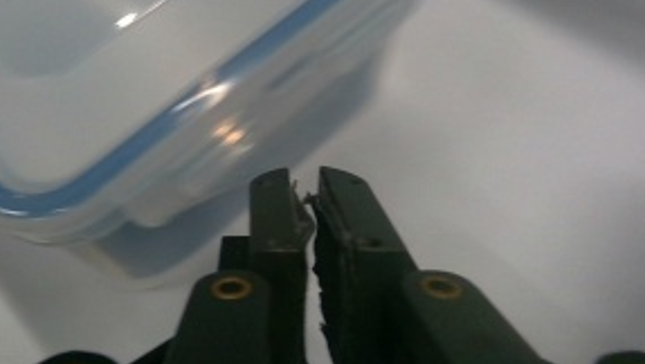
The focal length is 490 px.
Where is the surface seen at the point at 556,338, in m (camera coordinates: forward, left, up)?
(0.137, -0.061, -0.041)

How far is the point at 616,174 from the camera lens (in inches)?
6.25

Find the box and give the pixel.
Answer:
(79, 57)

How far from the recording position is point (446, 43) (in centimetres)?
18.1

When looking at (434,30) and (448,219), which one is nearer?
(448,219)

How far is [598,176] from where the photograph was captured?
0.16 metres

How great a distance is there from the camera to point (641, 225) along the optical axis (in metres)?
0.15

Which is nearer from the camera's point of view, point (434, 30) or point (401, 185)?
point (401, 185)

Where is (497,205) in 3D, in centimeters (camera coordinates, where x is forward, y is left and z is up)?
(15.4, -5.2, -0.7)

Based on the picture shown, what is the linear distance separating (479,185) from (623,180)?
4.2 cm

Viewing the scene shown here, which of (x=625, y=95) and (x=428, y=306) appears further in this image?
(x=625, y=95)

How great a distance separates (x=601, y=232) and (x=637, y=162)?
1.07 inches

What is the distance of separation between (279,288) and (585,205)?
0.11m

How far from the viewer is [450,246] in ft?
0.49

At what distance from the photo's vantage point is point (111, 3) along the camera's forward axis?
18.3 centimetres

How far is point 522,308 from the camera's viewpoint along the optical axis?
14.1 centimetres

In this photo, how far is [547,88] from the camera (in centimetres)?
17.2
